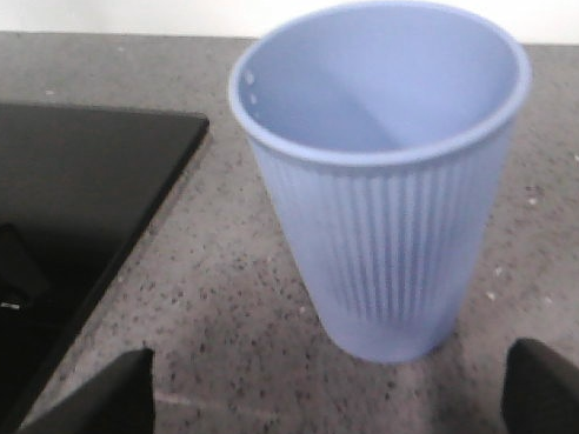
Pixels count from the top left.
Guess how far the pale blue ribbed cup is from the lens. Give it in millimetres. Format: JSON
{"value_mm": 201}
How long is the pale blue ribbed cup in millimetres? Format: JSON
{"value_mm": 104}
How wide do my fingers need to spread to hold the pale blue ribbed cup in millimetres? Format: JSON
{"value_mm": 73}
